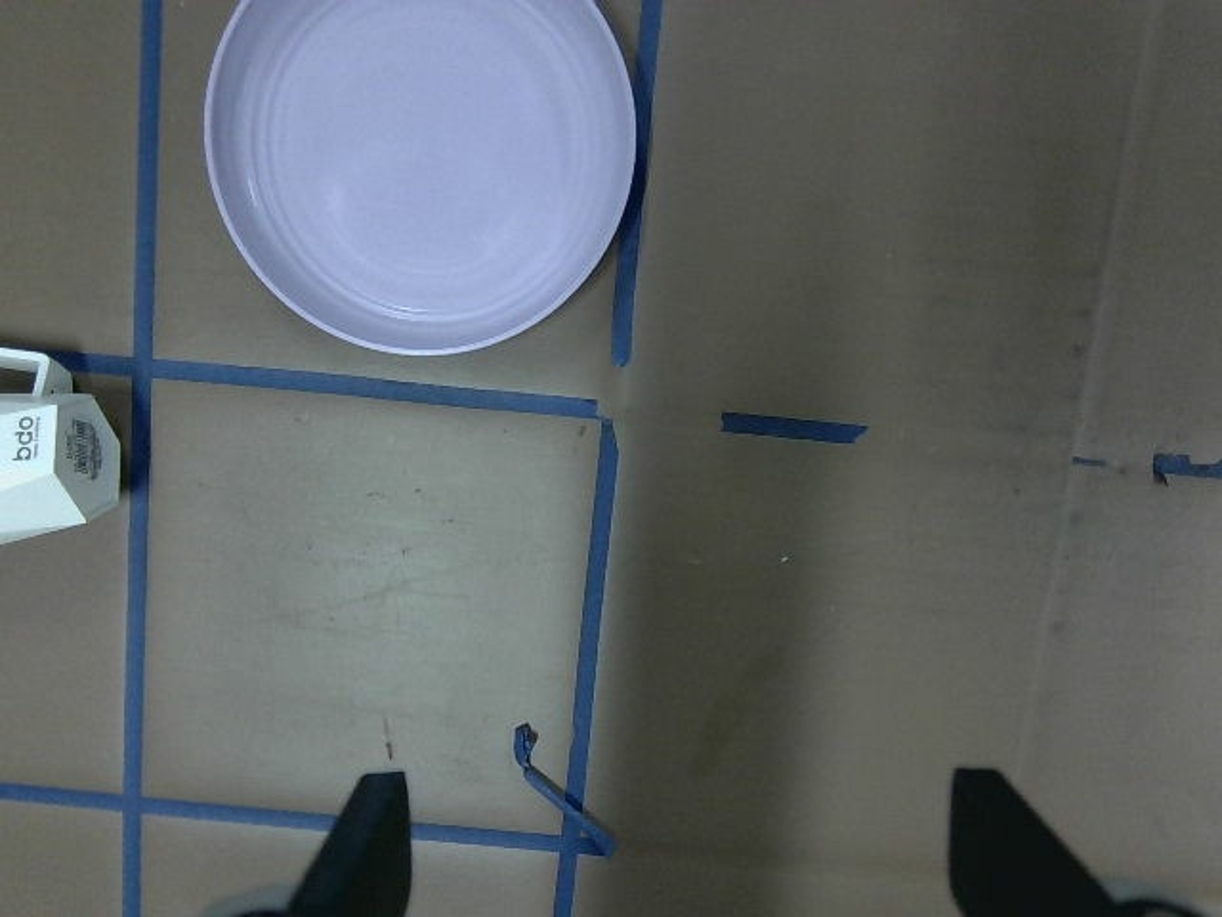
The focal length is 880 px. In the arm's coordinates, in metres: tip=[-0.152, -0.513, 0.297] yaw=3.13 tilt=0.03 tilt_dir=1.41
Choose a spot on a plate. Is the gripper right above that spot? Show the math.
Plate: at (422, 157)
Where the gripper would land: (642, 493)
Gap right in the picture: about -0.105 m
Gap up in the picture: about 0.169 m
Picture right, in the arm's axes = (cos(yaw), sin(yaw)) = (cos(3.13), sin(3.13)) = (-1.000, 0.012)
Picture up, in the arm's axes = (-sin(yaw), cos(yaw)) = (-0.012, -1.000)
Move = gap right * picture right + gap up * picture up = -0.105 * (-1.000, 0.012) + 0.169 * (-0.012, -1.000) = (0.103, -0.170) m
New position = tip + move = (-0.152, -0.513) + (0.103, -0.170) = (-0.049, -0.683) m
Length of the move = sqrt(0.103^2 + (-0.170)^2) = 0.199 m
Lined up (within 0.02 m)? 0.199 >= 0.02, so no
